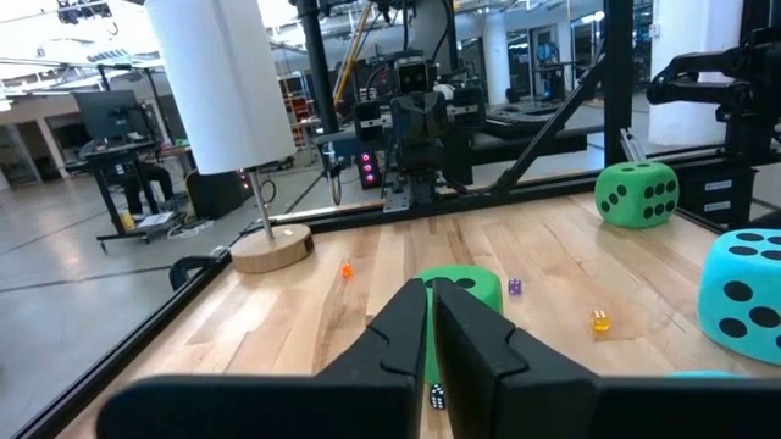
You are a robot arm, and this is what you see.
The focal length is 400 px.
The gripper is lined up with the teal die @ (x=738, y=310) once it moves 25.2cm to the right and 10.9cm down.
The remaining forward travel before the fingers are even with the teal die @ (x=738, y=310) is 16.2cm.
